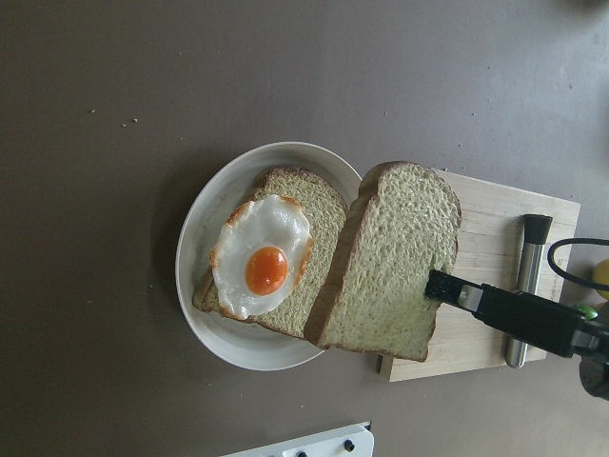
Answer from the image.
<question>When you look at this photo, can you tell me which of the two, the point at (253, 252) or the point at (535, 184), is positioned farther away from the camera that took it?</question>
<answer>The point at (535, 184)</answer>
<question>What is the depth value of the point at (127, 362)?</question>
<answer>346 mm</answer>
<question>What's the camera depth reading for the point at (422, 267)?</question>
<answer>321 mm</answer>
